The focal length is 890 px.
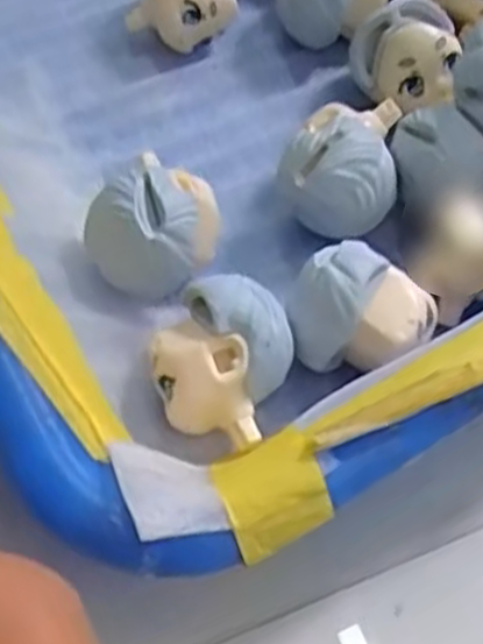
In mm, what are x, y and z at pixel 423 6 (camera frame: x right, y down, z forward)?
(41, -71, 199)

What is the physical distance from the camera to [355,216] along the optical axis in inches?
7.00

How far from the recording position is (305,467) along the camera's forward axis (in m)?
0.133

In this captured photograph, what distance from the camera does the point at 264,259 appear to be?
0.617ft

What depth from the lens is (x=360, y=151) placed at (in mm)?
173

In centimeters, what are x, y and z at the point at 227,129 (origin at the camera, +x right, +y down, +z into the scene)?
(-0.3, -4.4, 20.4)

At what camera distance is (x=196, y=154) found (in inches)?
7.88

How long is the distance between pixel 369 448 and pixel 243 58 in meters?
0.115

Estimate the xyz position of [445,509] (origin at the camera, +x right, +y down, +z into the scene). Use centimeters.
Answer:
(3.7, 3.4, 16.1)

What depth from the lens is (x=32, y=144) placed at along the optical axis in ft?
0.630

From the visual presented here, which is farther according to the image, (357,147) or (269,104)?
(269,104)

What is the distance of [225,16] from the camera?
0.680 feet

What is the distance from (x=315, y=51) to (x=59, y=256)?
0.278 feet

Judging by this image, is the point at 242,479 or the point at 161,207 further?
the point at 161,207

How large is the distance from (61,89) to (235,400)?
0.309ft

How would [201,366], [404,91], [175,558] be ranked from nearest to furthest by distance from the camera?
[175,558] < [201,366] < [404,91]

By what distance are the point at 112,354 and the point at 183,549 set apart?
46 mm

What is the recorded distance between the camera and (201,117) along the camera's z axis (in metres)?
0.206

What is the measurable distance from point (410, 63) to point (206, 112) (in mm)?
48

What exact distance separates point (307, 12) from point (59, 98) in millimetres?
59

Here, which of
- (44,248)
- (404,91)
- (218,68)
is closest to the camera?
(44,248)

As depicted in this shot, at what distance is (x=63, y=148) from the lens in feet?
0.643

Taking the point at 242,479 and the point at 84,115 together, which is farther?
the point at 84,115
